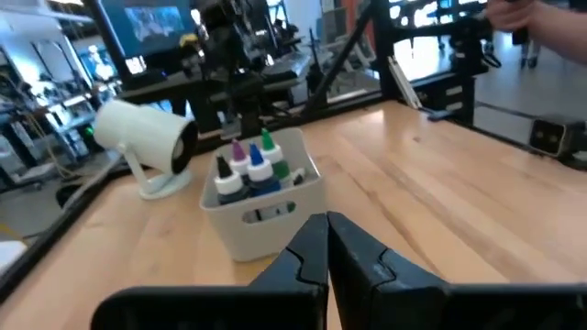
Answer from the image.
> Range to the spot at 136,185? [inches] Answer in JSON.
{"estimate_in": 26.1}
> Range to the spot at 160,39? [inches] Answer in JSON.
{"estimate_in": 50.4}
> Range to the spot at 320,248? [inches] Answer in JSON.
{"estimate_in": 2.9}
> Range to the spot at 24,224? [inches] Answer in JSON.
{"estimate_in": 104.0}
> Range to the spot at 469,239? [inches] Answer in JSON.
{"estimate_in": 11.9}
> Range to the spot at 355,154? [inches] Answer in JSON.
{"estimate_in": 21.3}
